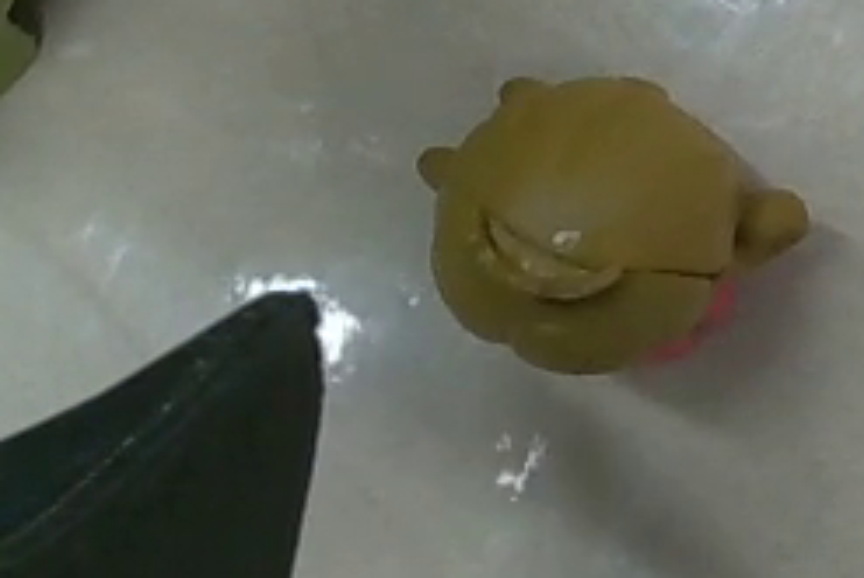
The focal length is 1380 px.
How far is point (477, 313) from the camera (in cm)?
15.7
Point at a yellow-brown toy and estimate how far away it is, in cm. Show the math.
Pixel: (603, 215)
Endpoints: (469, 331), (694, 120)
Size in pixels = √((694 - 469)² + (331 - 120)²) = 308 px
True size ≈ 3.6 cm
Depth = focal length × true size / size in pixels = 1380 × 3.6 / 308 = 16.1 cm
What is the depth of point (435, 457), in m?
0.207
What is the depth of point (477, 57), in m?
0.209
